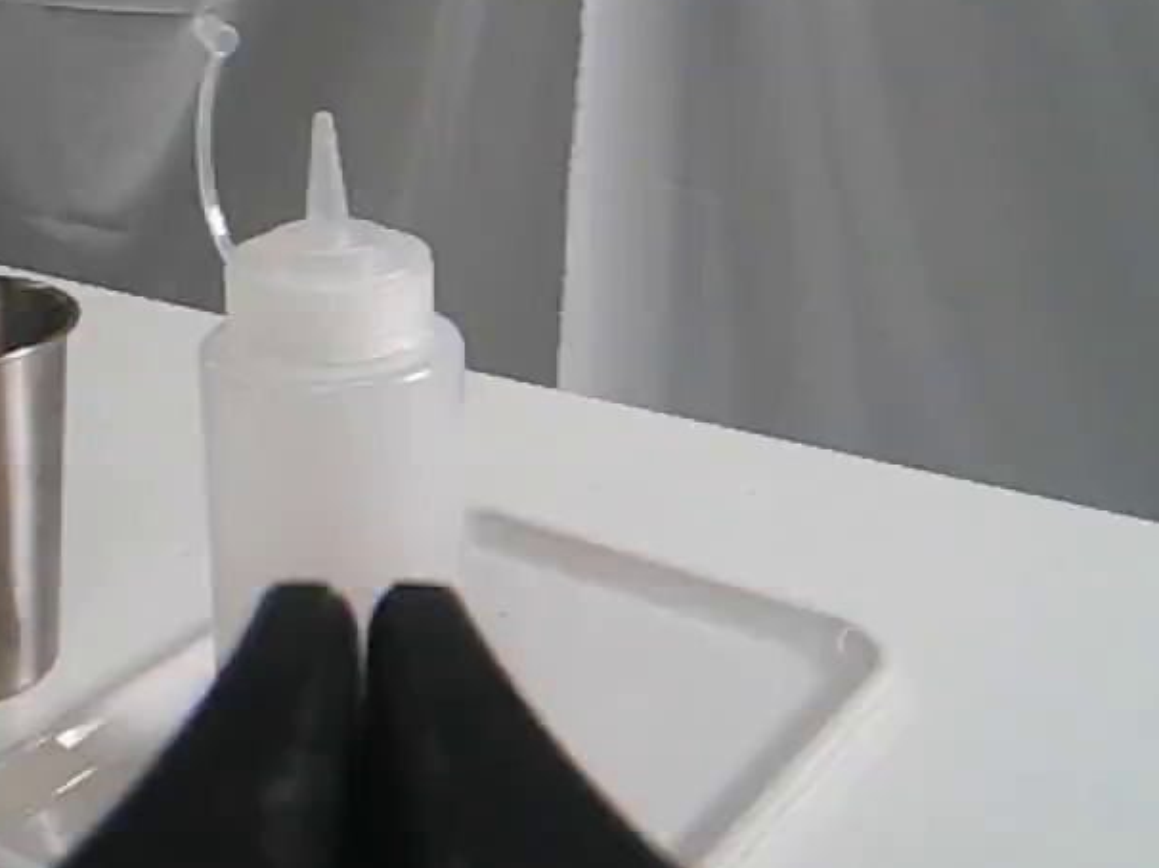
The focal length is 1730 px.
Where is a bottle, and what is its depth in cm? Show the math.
Position in the image: (329, 356)
Edges: (201, 390), (462, 375)
Span in pixels = sqrt((462 - 201)^2 + (390 - 375)^2) = 261 px
Real span: about 6.7 cm
Depth = focal length * real span / span in pixels = 1730 * 6.7 / 261 = 44.4 cm
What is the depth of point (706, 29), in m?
1.46
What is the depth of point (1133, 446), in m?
1.33
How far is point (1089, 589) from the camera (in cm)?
63.0
